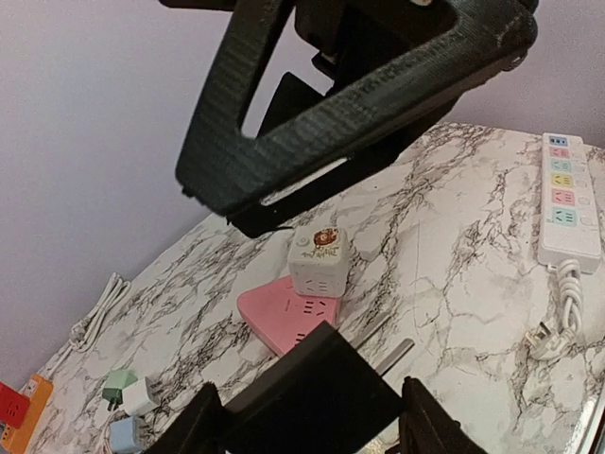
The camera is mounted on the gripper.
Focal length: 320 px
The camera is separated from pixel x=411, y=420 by 7.8 cm.
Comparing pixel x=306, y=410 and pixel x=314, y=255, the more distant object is pixel x=314, y=255.
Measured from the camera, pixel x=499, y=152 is 49.5 cm away.
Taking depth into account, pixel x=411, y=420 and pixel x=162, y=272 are 56.6 cm apart.
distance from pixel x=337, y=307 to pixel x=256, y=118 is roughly 51.6 cm
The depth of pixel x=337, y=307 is 35.1 cm.
